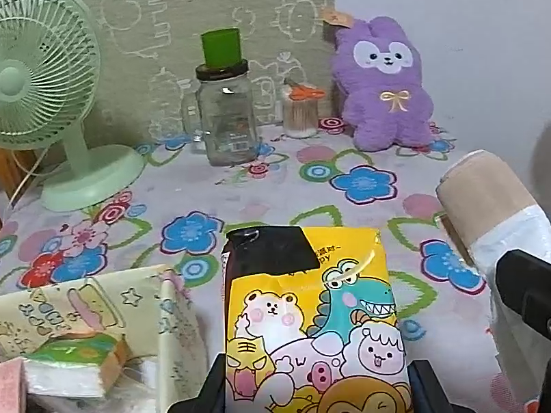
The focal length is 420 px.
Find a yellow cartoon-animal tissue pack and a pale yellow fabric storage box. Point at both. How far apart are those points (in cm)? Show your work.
Yellow cartoon-animal tissue pack: at (316, 395), depth ≈ 10.0 cm
Pale yellow fabric storage box: at (142, 305), depth ≈ 27.4 cm
Offset across the image ≈ 12.3 cm
Depth offset = 27.4 - 10.0 = 17.4 cm
Distance = sqrt(offset across the image^2 + depth offset^2) = sqrt(12.3^2 + 17.4^2) = 21.3 cm
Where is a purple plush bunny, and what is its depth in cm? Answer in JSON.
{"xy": [377, 65], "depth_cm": 56.4}
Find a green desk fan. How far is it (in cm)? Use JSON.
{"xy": [20, 68], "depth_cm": 34.6}
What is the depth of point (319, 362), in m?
0.105
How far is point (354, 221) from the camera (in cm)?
46.5
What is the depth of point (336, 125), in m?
0.675
